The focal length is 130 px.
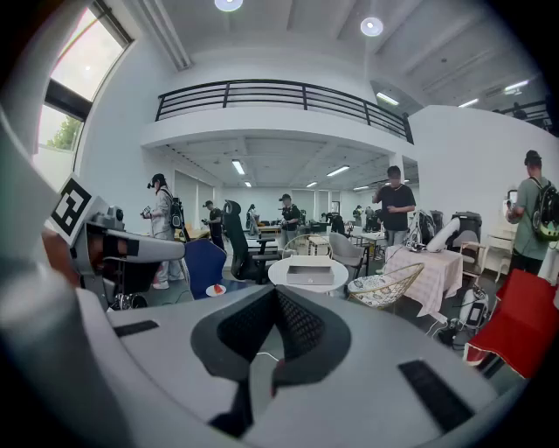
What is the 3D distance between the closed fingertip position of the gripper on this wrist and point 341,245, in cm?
147.8

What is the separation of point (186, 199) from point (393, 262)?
5005mm

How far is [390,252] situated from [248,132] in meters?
2.575

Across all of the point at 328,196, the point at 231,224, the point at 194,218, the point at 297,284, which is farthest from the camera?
the point at 328,196

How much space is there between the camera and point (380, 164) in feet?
10.778

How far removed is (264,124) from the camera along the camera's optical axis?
1844mm

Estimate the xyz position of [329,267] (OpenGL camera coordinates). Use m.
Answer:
(0.287, -0.253, -0.681)

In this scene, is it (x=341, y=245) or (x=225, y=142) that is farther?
(x=225, y=142)

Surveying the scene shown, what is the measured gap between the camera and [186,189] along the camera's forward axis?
3669mm

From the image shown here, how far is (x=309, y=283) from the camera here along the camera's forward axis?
611 mm

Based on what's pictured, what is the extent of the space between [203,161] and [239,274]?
13.220ft

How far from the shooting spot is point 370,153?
295.3 centimetres

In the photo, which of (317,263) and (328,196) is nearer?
(317,263)

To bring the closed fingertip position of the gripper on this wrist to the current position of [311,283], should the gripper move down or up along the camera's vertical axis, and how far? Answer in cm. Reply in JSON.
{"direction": "down", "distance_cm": 25.7}

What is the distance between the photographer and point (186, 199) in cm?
370.0

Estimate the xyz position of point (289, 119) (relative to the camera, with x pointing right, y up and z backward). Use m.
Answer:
(0.192, 1.703, -1.870)

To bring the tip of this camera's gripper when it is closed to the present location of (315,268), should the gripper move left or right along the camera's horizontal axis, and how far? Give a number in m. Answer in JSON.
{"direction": "right", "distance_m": 0.219}

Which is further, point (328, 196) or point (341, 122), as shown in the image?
point (328, 196)

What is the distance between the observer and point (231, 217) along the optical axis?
4.250 feet

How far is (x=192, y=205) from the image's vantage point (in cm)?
410.5

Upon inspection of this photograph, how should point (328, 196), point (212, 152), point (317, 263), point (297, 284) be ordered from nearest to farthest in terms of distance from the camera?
point (297, 284), point (317, 263), point (212, 152), point (328, 196)

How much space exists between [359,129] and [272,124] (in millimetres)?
1709

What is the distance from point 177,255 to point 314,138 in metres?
2.643

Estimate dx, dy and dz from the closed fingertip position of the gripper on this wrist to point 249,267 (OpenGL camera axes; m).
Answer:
(-0.293, -0.425, -1.215)

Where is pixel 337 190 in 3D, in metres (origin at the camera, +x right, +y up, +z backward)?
(2.763, 1.455, -5.716)

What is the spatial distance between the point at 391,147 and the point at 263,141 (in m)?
2.930

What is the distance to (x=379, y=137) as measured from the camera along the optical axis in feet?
6.840
